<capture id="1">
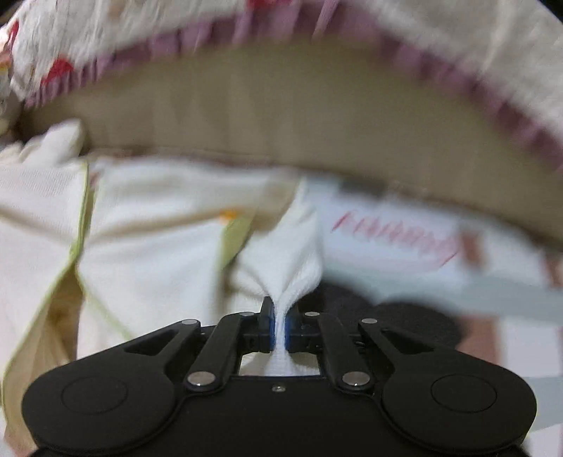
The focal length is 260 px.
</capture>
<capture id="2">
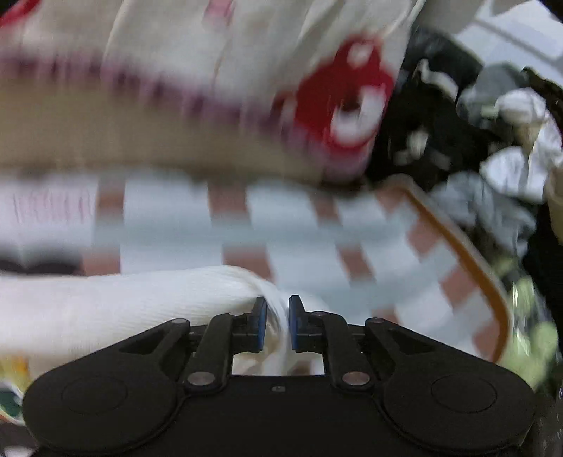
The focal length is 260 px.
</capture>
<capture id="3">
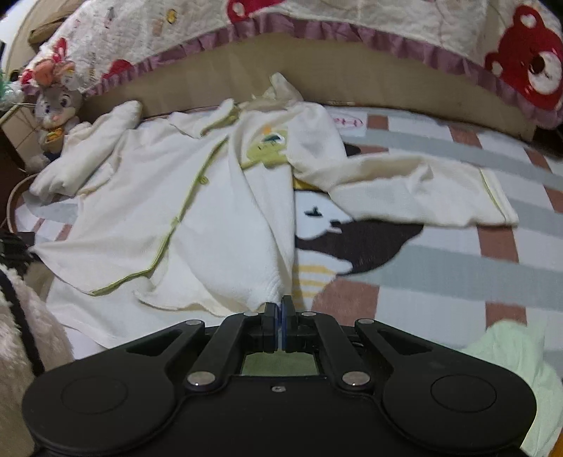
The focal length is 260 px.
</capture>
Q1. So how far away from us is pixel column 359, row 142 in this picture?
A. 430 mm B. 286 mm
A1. A.

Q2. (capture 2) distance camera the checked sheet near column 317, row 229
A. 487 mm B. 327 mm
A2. A.

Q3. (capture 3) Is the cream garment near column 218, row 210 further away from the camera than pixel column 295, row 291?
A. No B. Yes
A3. B.

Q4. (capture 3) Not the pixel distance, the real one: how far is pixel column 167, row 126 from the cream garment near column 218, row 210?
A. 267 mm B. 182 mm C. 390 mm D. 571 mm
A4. C.

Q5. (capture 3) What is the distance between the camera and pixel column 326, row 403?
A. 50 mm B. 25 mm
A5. A.

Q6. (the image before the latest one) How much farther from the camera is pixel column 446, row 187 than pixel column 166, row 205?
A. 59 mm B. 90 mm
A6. B.

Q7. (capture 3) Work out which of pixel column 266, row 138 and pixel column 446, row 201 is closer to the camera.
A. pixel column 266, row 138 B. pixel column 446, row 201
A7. B.

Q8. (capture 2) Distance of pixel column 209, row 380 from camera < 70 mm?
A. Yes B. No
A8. A.

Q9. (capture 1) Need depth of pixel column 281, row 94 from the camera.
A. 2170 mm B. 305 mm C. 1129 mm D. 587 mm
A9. B.

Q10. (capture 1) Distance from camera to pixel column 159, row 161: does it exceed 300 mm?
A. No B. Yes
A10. B.

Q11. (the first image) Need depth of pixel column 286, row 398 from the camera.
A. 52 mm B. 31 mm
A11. A.

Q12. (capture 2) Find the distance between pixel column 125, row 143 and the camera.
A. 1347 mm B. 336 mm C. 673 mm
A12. B.

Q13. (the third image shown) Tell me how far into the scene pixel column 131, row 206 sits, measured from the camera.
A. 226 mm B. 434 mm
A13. B.

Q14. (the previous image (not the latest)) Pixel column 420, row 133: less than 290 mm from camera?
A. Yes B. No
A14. B.

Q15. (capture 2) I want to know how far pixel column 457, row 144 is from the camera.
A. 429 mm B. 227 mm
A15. A.

